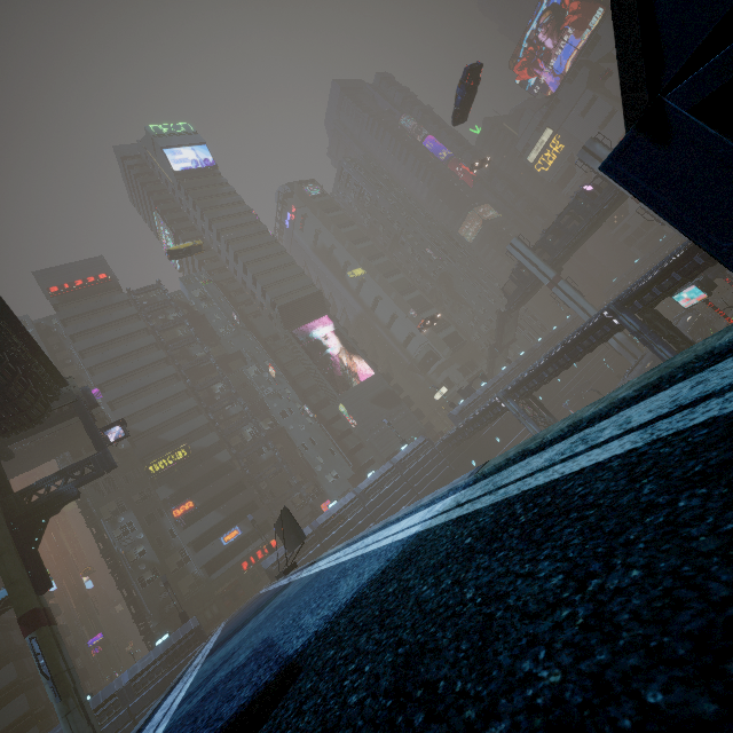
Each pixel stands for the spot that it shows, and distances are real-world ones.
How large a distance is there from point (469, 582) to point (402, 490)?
4299 cm

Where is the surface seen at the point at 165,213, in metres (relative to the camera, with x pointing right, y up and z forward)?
(-40.76, 31.00, 74.31)

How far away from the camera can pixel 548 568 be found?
1231mm

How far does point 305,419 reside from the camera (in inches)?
2244

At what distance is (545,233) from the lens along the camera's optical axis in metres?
52.7

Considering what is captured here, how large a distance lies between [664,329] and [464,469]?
26824mm

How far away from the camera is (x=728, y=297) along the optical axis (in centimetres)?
6081

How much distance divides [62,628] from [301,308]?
5473 centimetres

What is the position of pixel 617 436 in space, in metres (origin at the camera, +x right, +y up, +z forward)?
(1.26, -0.35, 1.83)

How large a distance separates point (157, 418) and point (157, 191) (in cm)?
5386

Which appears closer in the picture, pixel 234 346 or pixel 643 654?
pixel 643 654

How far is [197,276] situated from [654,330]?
65490 millimetres

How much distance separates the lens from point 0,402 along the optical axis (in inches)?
752

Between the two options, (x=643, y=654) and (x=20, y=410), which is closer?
(x=643, y=654)

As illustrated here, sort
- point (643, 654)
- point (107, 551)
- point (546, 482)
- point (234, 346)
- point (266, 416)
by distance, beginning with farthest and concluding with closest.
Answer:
point (234, 346)
point (266, 416)
point (107, 551)
point (546, 482)
point (643, 654)

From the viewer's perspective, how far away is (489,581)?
147cm

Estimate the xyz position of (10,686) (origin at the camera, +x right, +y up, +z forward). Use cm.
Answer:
(-3375, -3038, 3478)

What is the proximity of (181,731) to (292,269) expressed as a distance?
67671 millimetres

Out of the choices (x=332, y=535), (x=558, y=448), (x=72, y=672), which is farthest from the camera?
(x=332, y=535)

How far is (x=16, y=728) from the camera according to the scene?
110ft

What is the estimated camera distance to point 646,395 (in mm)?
2174

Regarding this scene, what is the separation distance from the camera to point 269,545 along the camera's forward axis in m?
38.0
